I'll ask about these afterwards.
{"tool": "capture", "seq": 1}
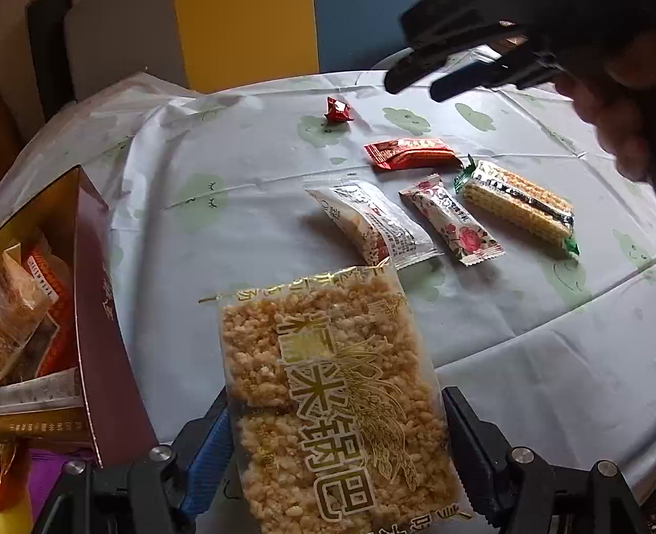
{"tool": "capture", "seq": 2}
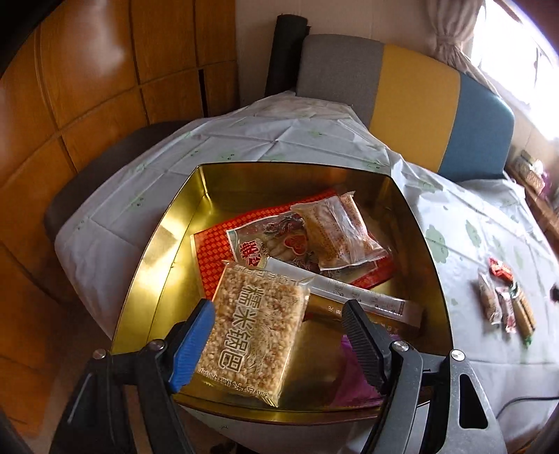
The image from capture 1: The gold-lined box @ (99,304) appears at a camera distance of 13.5 centimeters.
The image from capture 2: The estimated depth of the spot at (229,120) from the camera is 52.9 centimeters.
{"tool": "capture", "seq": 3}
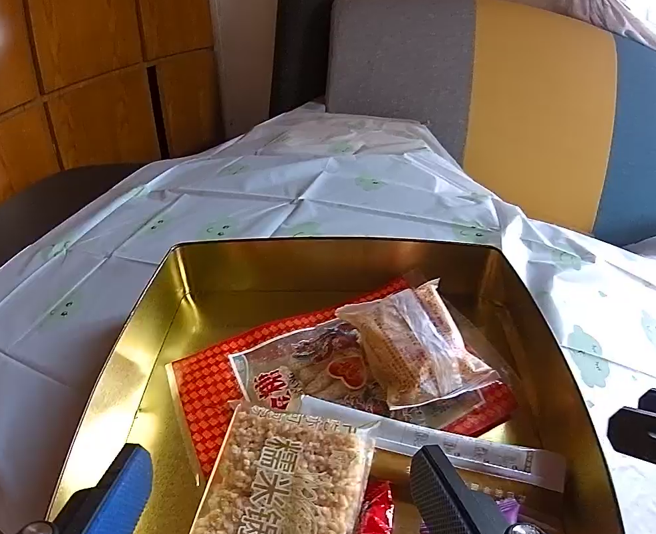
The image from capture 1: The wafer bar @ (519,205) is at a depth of 19.6 centimeters.
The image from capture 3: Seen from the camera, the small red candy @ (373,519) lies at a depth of 16.7 centimeters.
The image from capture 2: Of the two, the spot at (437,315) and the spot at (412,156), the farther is the spot at (412,156).
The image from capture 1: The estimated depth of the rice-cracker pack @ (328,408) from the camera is 9.0 centimeters.
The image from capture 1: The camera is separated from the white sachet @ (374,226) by 17.5 centimeters.
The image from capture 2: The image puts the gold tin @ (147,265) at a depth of 17.9 centimeters.
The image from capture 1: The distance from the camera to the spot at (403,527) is 6.6 centimeters.
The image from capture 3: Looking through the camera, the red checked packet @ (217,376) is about 26.2 centimeters away.
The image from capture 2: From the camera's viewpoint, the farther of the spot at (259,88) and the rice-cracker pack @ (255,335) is the spot at (259,88).
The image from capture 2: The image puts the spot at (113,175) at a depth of 37.6 centimeters.
